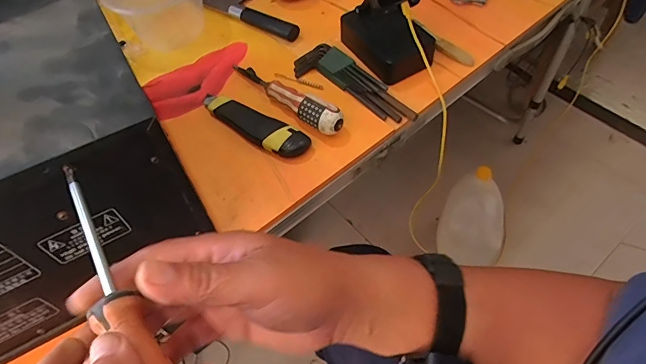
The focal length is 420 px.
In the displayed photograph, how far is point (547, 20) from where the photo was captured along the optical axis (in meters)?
0.586

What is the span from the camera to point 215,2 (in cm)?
65.2

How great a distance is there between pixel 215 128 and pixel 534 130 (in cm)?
91.8

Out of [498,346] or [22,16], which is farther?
[22,16]

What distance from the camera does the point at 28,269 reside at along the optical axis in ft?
1.015

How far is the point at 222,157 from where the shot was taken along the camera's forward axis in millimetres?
495

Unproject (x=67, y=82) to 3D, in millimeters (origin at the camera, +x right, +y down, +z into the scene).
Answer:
(-178, -69, 291)

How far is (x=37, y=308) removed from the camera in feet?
1.119

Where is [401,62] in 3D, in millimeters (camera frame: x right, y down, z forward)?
(99, -150, 527)

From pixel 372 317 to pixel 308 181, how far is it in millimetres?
233

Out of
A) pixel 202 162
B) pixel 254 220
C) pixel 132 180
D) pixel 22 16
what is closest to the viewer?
pixel 132 180

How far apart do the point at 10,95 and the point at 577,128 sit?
1234 mm

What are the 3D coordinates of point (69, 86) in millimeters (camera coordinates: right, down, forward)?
(-174, -66, 288)

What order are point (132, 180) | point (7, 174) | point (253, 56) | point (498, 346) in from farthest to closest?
point (253, 56), point (132, 180), point (498, 346), point (7, 174)

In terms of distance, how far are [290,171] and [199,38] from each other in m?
0.293

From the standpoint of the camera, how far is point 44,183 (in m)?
0.258

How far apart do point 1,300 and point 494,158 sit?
103.9cm

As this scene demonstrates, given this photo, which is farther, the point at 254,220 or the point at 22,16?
the point at 254,220

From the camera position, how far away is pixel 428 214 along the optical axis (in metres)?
0.989

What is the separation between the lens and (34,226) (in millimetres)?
284

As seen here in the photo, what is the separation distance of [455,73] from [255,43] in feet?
0.924

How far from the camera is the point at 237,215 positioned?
442 mm

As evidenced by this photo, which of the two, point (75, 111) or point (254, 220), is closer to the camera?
point (75, 111)
